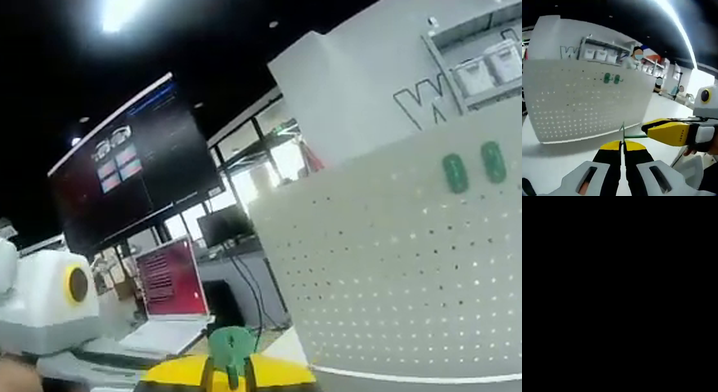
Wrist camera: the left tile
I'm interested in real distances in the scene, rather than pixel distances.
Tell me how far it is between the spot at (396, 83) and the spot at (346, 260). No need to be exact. 262 cm
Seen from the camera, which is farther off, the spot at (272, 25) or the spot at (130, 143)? The spot at (272, 25)
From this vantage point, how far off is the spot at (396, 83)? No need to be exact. 232 cm
